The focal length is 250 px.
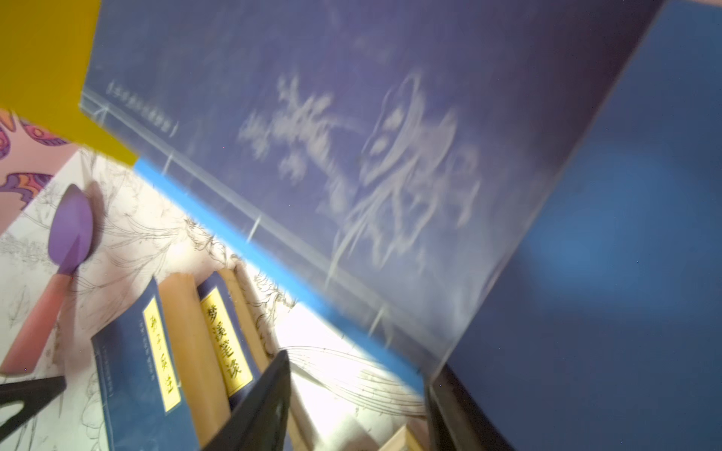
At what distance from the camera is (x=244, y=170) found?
3.68 inches

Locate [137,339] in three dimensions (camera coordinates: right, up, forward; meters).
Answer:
(-0.219, -0.113, 0.256)

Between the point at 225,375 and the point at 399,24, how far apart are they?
288 millimetres

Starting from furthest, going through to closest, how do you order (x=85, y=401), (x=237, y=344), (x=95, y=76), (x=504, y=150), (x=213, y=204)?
(x=85, y=401)
(x=237, y=344)
(x=95, y=76)
(x=213, y=204)
(x=504, y=150)

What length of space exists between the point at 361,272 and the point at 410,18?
0.238 feet

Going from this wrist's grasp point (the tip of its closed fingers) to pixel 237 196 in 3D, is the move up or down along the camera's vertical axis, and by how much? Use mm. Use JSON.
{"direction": "up", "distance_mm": 58}

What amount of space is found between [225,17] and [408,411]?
0.274 m

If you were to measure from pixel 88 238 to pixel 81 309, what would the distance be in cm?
8.2

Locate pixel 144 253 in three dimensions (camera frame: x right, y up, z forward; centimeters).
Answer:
(-25.7, -3.9, 31.2)

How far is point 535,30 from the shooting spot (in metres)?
0.064

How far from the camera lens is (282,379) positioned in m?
0.084

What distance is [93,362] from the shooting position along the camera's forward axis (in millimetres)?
287

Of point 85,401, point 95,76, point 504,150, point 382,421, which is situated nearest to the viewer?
point 504,150

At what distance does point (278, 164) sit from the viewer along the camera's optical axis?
8.8cm

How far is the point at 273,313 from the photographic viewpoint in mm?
262

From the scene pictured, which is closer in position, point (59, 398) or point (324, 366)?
point (324, 366)

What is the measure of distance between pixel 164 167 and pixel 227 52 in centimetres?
5.2

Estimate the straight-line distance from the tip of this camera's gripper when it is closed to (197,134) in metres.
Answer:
0.103

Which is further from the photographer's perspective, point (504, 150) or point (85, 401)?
point (85, 401)

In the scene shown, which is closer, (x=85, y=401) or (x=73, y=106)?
(x=73, y=106)

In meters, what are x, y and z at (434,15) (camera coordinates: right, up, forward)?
(0.023, 0.055, 0.073)

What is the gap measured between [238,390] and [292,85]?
0.842 feet

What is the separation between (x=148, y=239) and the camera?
1.037ft

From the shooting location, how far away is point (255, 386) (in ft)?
0.248

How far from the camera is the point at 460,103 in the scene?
70 mm

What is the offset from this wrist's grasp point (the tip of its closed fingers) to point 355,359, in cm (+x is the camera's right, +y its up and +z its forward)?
(0.2, -7.1, 14.2)

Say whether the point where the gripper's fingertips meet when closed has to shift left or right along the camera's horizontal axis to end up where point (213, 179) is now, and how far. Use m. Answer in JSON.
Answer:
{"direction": "left", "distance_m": 0.054}
